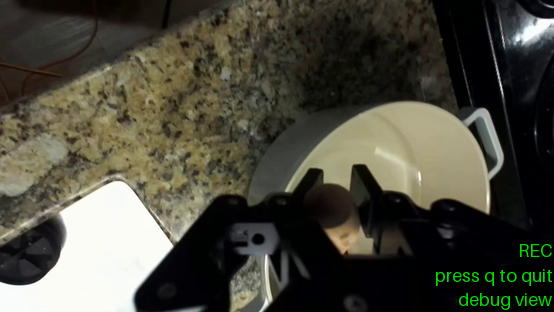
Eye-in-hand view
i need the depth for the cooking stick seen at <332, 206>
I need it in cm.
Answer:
13.2
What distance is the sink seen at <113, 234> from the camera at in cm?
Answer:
30.5
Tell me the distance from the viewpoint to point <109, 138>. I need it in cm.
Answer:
28.3
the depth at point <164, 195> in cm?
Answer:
31.1
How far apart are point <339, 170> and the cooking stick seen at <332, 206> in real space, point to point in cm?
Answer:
24.4
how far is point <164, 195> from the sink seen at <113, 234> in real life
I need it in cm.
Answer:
6.0
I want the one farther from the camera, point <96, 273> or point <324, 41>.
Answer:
point <96, 273>
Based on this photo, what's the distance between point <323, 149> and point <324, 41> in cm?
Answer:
11.5
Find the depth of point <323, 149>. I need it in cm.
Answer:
35.2
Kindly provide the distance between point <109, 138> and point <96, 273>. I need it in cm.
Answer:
27.4
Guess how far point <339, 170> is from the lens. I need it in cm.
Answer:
37.0
